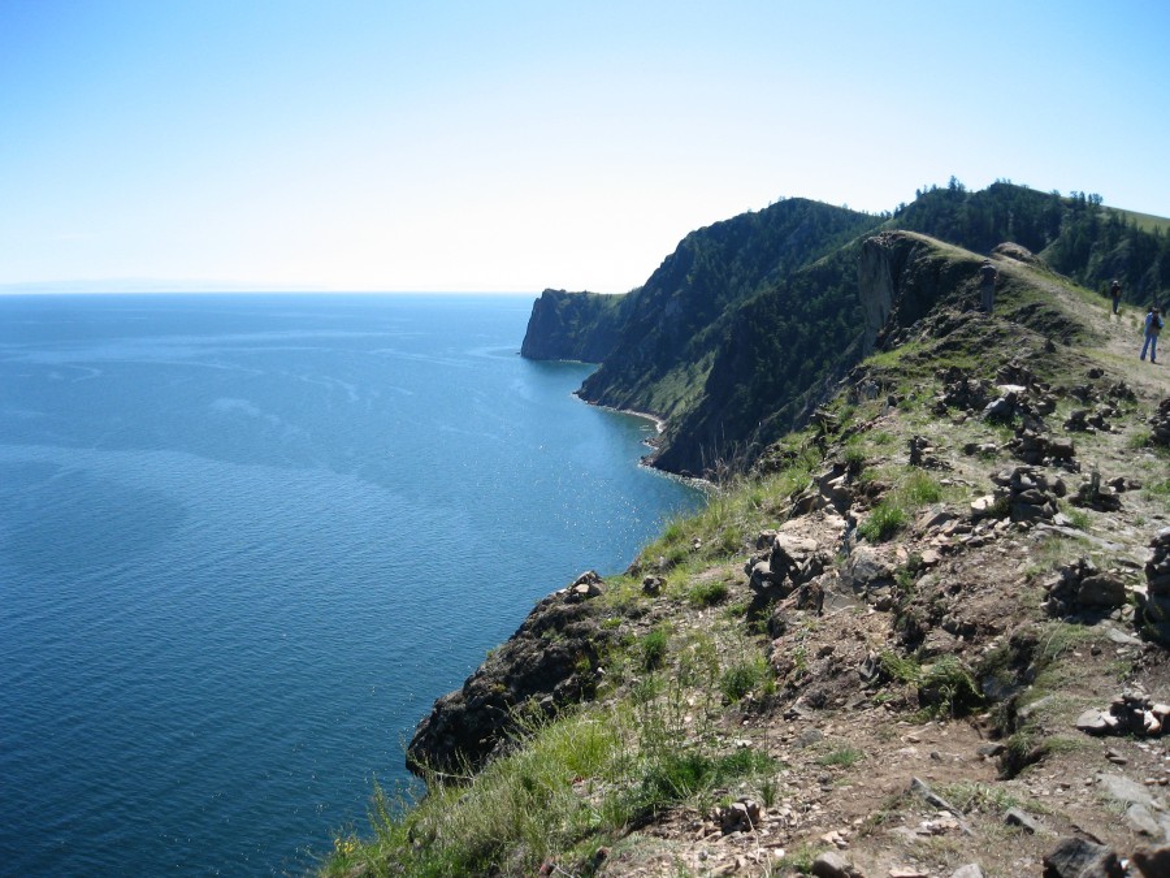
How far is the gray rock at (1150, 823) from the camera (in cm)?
579.5
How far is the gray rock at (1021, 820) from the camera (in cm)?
605.1
